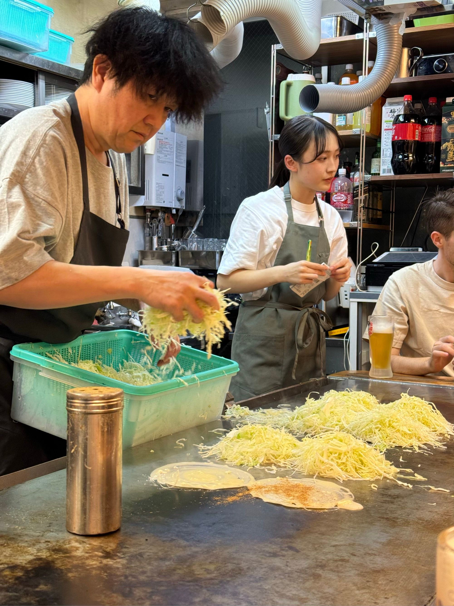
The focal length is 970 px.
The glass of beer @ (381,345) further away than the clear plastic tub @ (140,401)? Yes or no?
Yes
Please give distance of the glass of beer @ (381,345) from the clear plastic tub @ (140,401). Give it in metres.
About 0.873 metres
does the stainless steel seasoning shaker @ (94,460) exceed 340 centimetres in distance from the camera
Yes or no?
No
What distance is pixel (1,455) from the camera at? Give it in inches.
About 73.7 inches
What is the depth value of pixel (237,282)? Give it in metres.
About 2.513 metres
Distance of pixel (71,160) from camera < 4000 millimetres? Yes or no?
Yes
